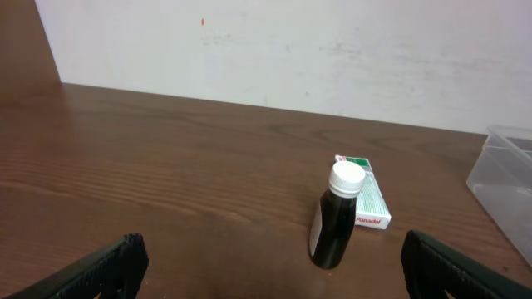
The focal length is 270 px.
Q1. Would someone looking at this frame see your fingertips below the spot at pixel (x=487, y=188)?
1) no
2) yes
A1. 2) yes

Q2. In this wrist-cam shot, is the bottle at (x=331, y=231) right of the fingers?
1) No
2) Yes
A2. 2) Yes

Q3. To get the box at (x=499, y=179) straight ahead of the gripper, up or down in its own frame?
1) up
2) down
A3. 2) down

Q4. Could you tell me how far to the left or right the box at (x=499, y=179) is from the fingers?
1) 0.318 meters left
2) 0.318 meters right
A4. 2) 0.318 meters right

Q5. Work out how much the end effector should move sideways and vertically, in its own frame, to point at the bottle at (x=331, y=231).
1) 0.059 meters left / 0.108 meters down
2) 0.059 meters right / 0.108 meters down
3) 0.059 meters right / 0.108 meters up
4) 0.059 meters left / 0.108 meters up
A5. 2) 0.059 meters right / 0.108 meters down

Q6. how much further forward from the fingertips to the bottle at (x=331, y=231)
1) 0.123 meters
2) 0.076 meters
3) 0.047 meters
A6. 1) 0.123 meters

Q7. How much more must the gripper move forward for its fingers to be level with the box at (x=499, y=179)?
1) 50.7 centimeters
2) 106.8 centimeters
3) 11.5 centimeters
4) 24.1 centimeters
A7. 4) 24.1 centimeters

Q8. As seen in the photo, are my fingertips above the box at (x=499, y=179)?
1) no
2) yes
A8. 1) no

